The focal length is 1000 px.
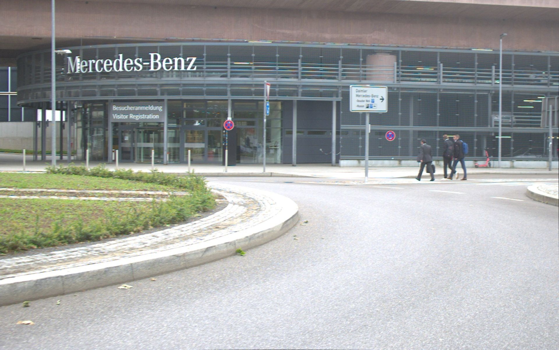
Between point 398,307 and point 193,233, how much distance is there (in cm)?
508

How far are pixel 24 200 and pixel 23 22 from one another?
46.8m

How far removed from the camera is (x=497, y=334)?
8094 mm

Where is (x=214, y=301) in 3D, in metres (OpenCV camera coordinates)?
(-0.58, 1.18, 9.10)

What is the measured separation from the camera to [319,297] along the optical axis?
959cm

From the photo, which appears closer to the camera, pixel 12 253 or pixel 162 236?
pixel 12 253

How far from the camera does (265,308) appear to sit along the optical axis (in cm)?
888

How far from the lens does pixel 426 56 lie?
70813 millimetres

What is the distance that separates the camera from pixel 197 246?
11954 millimetres

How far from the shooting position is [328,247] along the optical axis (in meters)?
13.6

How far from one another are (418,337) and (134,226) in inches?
229

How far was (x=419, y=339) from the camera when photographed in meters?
7.73

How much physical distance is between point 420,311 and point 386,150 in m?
51.5

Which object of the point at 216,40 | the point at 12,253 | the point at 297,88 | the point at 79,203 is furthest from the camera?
the point at 216,40

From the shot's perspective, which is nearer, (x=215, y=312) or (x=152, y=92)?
(x=215, y=312)

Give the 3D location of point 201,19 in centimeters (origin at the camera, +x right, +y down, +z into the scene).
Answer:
(-480, -953, 6308)

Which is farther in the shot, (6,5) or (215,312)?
(6,5)

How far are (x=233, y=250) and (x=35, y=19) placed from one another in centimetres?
5224

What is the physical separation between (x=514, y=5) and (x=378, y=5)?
8.83 m

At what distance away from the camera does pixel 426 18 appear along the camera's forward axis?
218 feet

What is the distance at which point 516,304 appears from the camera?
9.47 metres

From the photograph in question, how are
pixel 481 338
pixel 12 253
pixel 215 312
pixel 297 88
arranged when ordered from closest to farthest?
pixel 481 338
pixel 215 312
pixel 12 253
pixel 297 88

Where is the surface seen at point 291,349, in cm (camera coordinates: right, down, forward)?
(10, 129, 727)
